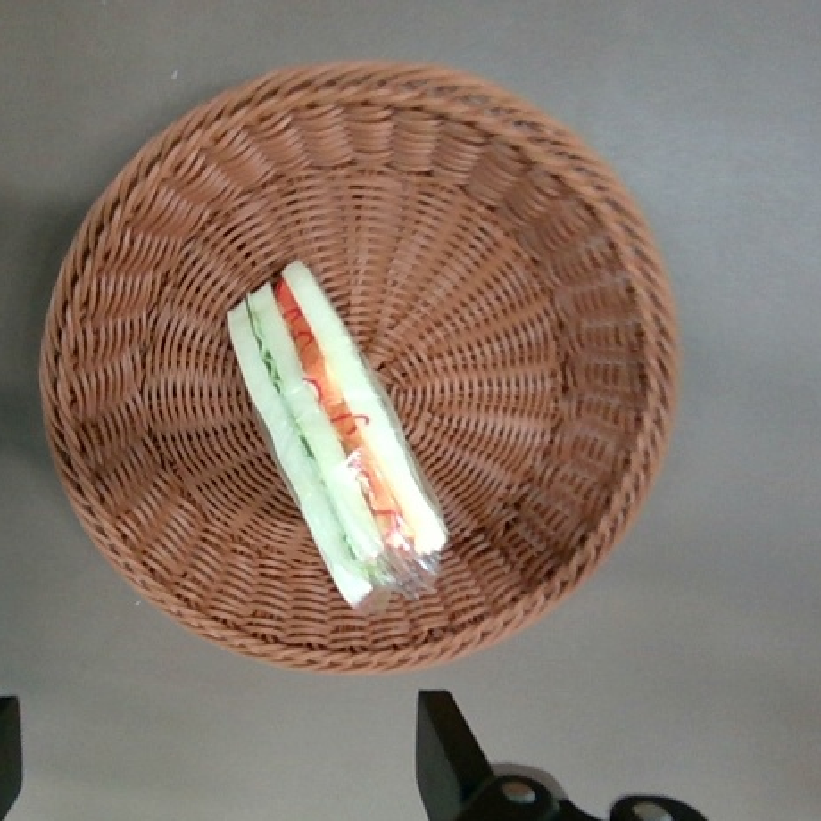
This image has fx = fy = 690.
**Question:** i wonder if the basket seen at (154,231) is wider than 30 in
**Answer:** No.

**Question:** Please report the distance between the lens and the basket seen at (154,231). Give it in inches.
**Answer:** Looks like 12.3 in.

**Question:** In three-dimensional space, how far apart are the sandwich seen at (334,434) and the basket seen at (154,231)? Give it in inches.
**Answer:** Looks like 5.0 in.

